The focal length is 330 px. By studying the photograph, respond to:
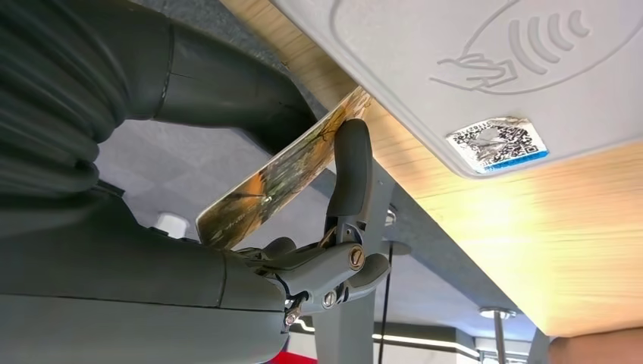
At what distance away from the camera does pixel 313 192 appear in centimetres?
186.2

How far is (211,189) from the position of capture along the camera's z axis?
2.193 metres

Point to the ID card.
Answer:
(284, 174)

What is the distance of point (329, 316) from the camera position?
1.087 meters

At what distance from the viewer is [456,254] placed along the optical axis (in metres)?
2.122
